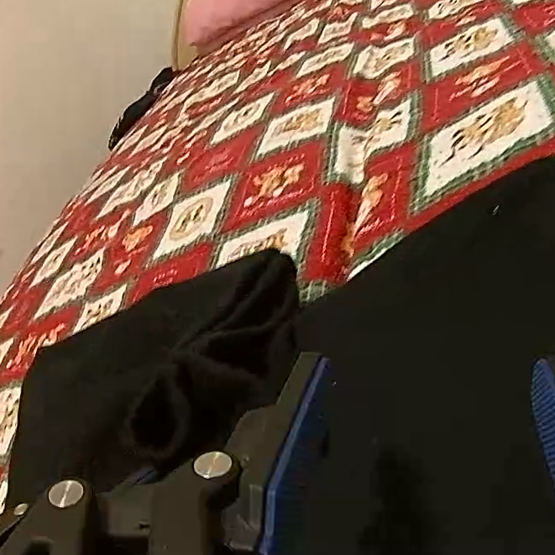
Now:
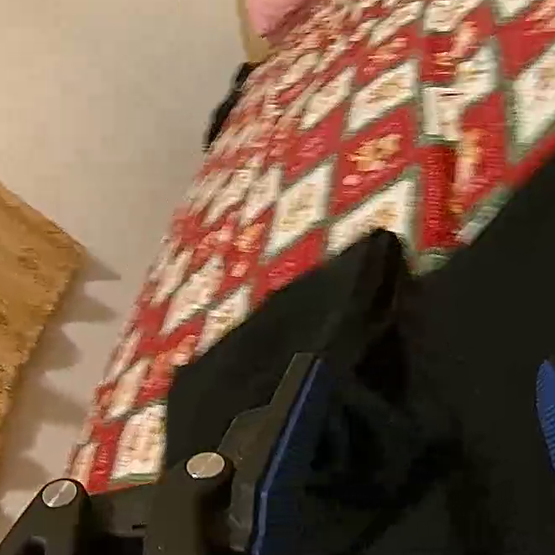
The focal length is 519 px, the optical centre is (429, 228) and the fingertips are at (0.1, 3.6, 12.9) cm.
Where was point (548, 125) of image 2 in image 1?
[456, 182]
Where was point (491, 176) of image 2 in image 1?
[389, 221]
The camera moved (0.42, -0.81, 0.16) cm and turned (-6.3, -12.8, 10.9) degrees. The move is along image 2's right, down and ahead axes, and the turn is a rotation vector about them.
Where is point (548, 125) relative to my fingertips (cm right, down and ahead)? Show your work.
Same point in image 1: (456, 182)
Lens distortion: too large to triangulate
Depth by eye: about 24.0 cm
Right of the camera: about 5.7 cm
Down from the camera: about -4.9 cm
From the fingertips = (right, down, depth) - fingertips = (5.7, -4.9, 24.0) - (0.1, 3.6, 12.9) = (5.6, -8.5, 11.1) cm
Between the fingers? no
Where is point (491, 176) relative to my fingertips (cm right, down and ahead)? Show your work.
Same point in image 1: (389, 221)
Lens distortion: small
Corrected for the turn = (389, 221) rotated by (6.3, 12.8, -10.9) degrees = (499, 160)
Parallax in y = 160 - 176 = -16 px
Pixels from centre = 160 - 228 = -68 px
Depth = (focal length * move down - pixels from centre * move ahead) / parallax = (519 * (-0.81) - (-68) * 0.16) / (-16) = (-420.39 - (-10.88)) / (-16) = -409.51 / (-16) = 25.6 cm
Right of the camera = (x - centre x) * depth / focal length = (491 - 429) * 25.6 / 519 = 3.1 cm
Down from the camera = (y - centre y) * depth / focal length = (176 - 228) * 25.6 / 519 = -2.6 cm
From the fingertips = (right, down, depth) - fingertips = (3.1, -2.6, 25.6) - (0.1, 3.6, 12.9) = (3.0, -6.2, 12.7) cm
Between the fingers? no
